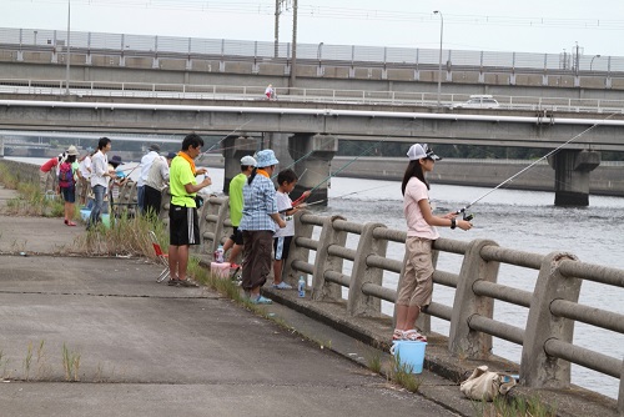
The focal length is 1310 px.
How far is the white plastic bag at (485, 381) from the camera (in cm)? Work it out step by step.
Opposite edges: (460, 383), (517, 383)
Real span ≈ 36.1 cm
Apparent span = 517 − 460 = 57 px
Distance from the camera = focal length × real span / apparent span = 1310 × 36.1 / 57 = 829.7 cm
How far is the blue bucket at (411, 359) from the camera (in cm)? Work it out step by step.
Opposite edges: (390, 353), (425, 353)
Real span ≈ 25.1 cm
Apparent span = 425 − 390 = 35 px
Distance from the camera = focal length × real span / apparent span = 1310 × 25.1 / 35 = 939.5 cm
